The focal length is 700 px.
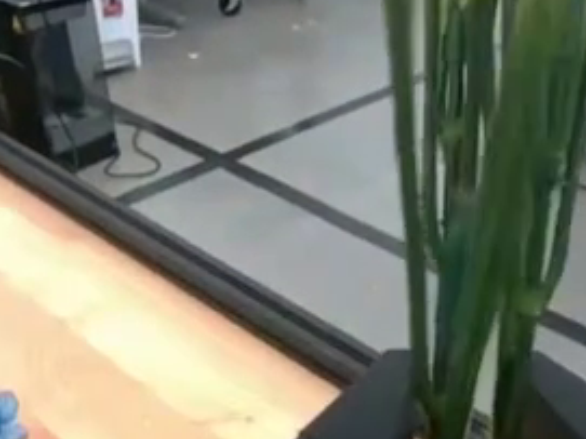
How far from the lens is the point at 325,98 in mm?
2812

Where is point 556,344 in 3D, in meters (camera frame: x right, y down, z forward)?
(0.662, 0.314, 1.664)

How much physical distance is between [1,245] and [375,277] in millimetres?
1412

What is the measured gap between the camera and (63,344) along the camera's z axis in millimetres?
401

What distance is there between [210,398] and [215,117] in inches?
92.44

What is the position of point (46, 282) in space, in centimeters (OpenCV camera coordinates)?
(-14.6, 3.9, 44.9)

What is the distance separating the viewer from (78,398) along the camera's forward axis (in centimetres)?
36.6

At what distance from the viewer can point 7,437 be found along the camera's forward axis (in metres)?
0.341

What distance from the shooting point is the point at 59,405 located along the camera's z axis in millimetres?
363

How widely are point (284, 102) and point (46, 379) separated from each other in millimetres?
2451

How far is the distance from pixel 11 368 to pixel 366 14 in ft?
11.778

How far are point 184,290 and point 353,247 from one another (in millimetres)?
1526

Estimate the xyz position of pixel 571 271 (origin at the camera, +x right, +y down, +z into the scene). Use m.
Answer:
(0.808, 0.149, 1.923)

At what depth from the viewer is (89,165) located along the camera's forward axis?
2.353 metres

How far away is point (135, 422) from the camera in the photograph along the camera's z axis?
0.352m

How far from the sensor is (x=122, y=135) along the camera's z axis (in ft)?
8.365

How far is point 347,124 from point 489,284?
256.8 cm

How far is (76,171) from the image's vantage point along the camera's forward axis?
231.4cm
